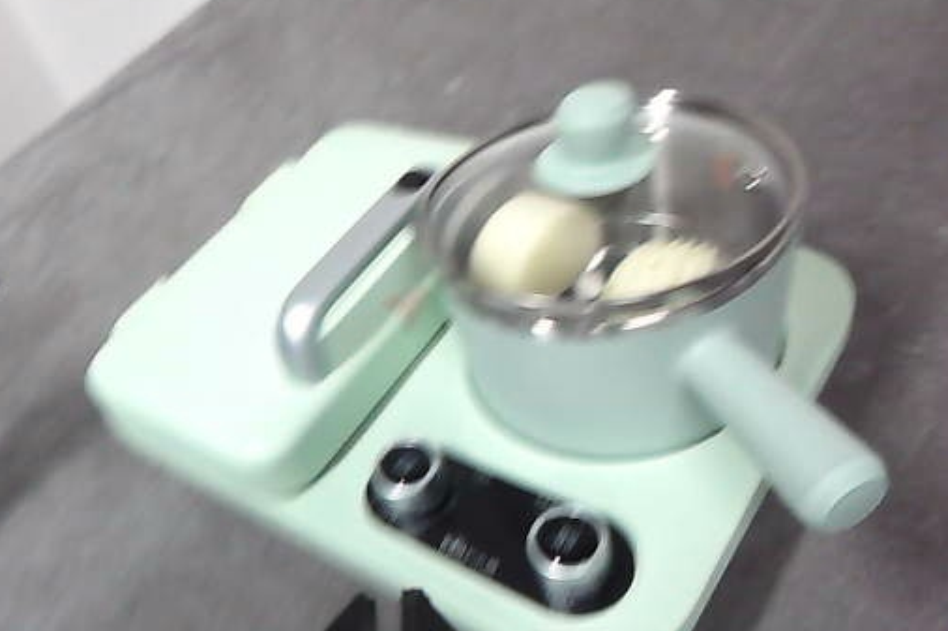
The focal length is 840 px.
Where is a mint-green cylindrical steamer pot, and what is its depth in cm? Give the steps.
Position in the image: (587, 373)
Endpoints: (469, 373), (787, 287)
Size in pixels = √((787 - 469)² + (373 - 287)²) = 329 px
Real size ≈ 13.8 cm
Distance from the camera = focal length · real size / size in pixels = 840 · 13.8 / 329 = 35.2 cm
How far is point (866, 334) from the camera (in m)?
0.458
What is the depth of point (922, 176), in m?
0.521
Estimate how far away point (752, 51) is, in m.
0.652
